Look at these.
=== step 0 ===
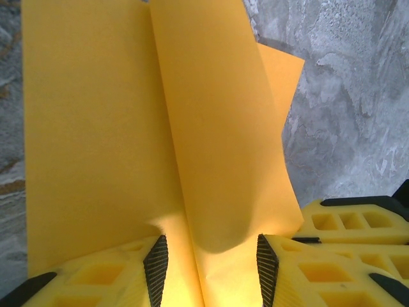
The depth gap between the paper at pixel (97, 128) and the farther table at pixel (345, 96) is ninety-nine millimetres.
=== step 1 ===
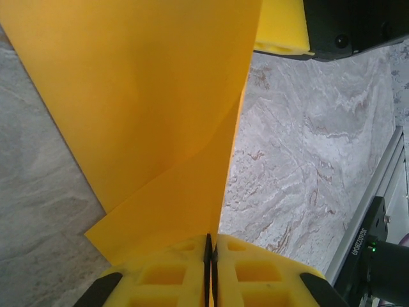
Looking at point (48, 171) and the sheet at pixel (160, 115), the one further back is the sheet at pixel (160, 115).
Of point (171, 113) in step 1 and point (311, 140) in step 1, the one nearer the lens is point (171, 113) in step 1.
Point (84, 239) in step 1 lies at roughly eighty-five millimetres from the camera.
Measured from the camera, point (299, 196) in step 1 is one hundred ninety-one millimetres away.
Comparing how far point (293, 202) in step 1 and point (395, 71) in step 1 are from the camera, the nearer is point (293, 202) in step 1.
